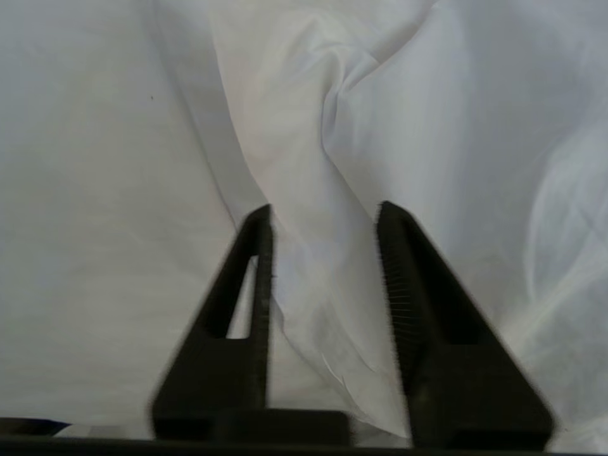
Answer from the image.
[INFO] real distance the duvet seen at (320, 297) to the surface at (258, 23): 0.122 m
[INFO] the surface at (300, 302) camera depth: 0.196 m
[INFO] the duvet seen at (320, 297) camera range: 0.199 m
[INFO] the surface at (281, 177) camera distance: 0.178 m
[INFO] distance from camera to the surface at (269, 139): 0.171 m
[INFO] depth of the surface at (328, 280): 0.197 m
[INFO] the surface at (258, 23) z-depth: 0.158 m
